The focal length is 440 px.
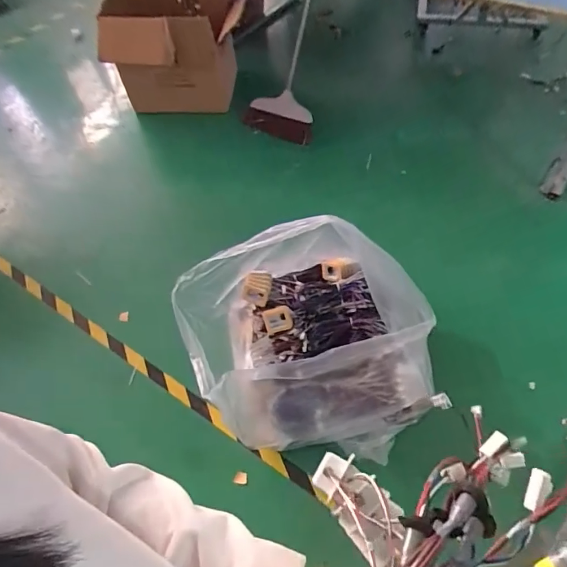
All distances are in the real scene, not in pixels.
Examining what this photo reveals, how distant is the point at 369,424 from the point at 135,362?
822 millimetres

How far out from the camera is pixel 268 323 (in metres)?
1.356

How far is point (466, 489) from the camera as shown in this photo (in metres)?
0.351

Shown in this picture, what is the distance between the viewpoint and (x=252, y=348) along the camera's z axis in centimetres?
135.8

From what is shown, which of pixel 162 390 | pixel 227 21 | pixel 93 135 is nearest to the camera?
pixel 162 390

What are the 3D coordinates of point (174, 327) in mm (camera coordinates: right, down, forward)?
(-526, 214, 2124)

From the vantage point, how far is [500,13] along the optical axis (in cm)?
220.7

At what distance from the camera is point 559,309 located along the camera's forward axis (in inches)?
76.26

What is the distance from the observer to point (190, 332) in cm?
131.2

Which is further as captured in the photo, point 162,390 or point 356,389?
point 162,390

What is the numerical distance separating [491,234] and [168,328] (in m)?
1.593

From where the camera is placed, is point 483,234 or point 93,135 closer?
point 483,234

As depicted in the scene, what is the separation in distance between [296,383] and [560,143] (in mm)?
1422

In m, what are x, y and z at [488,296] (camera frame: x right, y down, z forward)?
(0.977, 0.063, 2.090)

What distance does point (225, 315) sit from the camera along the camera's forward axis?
1.506 m

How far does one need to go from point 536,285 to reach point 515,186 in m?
0.452

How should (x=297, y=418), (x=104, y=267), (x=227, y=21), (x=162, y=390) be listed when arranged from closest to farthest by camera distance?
1. (x=297, y=418)
2. (x=162, y=390)
3. (x=227, y=21)
4. (x=104, y=267)

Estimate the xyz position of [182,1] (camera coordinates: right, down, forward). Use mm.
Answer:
(-514, -1439, 2241)

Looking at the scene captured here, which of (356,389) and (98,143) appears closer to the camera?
(356,389)

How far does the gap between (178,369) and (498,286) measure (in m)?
1.575

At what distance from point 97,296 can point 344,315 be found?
1337 millimetres

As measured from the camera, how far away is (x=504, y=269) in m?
2.042

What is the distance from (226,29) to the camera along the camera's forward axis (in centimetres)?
200.1
